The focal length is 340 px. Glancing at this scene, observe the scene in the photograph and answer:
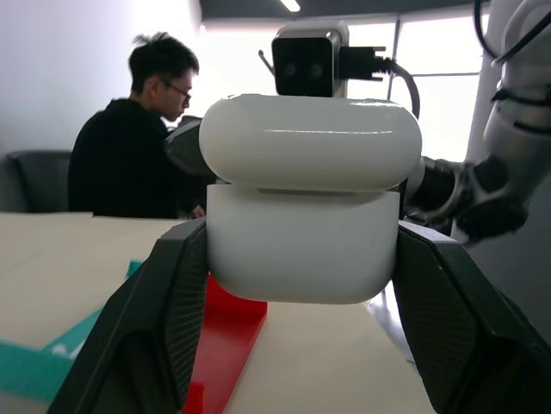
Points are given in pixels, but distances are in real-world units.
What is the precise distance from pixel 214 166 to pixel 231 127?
1.0 cm

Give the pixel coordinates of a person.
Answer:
[130,147]

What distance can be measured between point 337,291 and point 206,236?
1.50 inches

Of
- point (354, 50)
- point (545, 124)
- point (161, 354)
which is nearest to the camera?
point (161, 354)

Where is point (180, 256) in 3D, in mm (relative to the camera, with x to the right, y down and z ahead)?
(-21, 10, 74)

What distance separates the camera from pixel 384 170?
0.256ft

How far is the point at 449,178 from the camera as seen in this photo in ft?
1.082

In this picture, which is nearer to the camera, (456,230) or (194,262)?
(194,262)

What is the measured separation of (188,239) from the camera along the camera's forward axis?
0.265 feet

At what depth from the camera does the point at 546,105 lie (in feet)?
0.892

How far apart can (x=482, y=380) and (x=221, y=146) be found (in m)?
0.071

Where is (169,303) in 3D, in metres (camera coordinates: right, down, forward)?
(-0.020, 0.017, 0.063)

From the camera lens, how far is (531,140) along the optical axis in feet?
0.961

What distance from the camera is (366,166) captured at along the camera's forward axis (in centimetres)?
7.7

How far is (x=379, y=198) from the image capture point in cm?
8.6

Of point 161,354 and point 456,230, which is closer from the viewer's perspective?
point 161,354

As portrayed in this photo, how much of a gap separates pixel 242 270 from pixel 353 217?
1.25 inches

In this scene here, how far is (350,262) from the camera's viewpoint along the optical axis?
0.086 meters
